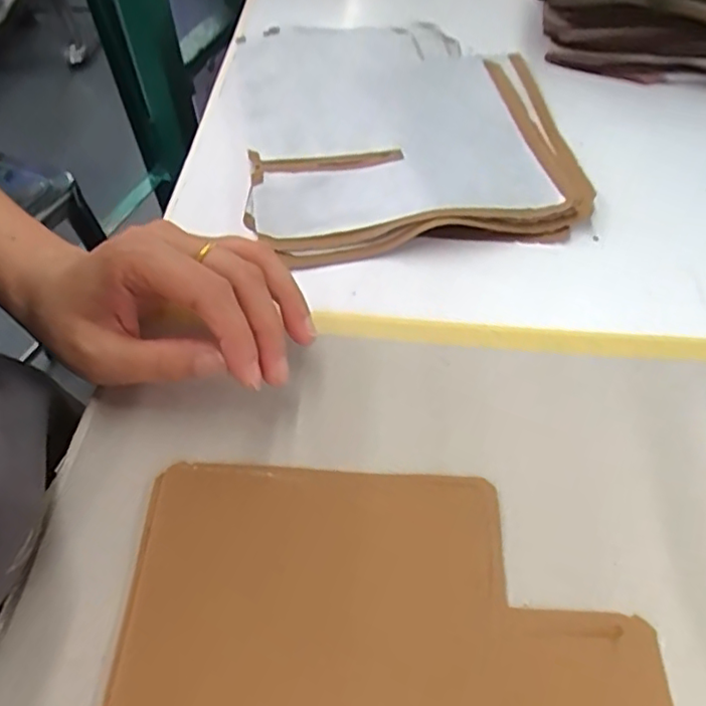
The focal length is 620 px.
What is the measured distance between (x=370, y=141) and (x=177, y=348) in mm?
212

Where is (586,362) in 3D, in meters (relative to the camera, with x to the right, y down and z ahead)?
(0.113, 0.005, 0.301)

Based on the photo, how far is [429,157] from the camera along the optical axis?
0.40 meters

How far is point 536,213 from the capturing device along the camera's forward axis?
357mm

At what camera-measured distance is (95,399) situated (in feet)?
0.95

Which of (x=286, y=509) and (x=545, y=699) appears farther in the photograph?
(x=286, y=509)

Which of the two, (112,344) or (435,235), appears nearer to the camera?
(112,344)

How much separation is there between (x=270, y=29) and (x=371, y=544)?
42.9 centimetres

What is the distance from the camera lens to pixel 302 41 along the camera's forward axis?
19.39 inches

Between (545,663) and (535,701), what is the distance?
13 mm

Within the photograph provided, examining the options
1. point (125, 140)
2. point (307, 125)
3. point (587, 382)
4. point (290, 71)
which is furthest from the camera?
point (125, 140)

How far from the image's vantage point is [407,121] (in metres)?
0.42

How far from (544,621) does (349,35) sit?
456 mm

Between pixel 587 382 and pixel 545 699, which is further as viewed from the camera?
pixel 587 382

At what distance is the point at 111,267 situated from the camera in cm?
25.7

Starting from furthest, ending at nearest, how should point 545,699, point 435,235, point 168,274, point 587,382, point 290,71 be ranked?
point 290,71
point 435,235
point 587,382
point 168,274
point 545,699

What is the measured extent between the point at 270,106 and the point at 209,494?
286mm

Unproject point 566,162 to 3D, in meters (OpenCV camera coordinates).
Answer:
(0.134, -0.120, 0.392)

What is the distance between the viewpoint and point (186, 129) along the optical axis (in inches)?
29.19

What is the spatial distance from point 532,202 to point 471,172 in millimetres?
41

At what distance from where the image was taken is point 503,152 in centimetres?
38.2

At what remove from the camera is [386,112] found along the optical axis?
43.0 centimetres

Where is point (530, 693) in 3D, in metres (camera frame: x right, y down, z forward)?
(0.063, 0.120, 0.221)
